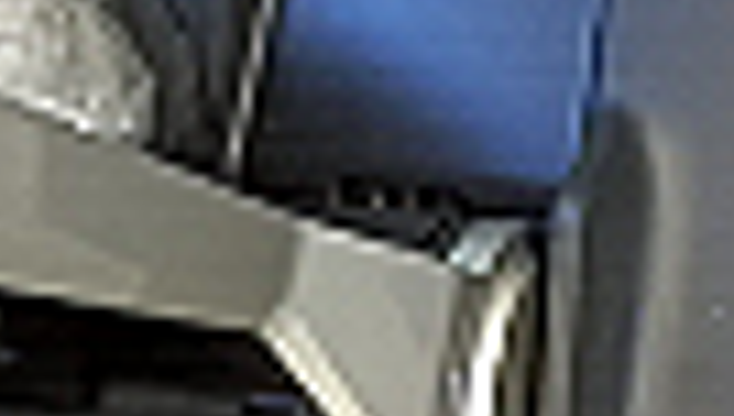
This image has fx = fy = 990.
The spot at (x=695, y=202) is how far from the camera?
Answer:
36 cm
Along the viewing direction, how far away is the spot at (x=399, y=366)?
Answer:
30 cm
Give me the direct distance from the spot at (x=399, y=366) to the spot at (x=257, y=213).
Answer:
8 cm
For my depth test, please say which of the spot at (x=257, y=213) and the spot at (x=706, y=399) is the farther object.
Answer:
The spot at (x=706, y=399)
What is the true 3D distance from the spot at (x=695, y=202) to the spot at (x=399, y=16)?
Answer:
18 cm
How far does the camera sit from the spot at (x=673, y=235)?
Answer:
36 cm
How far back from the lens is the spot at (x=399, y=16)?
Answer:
47 cm
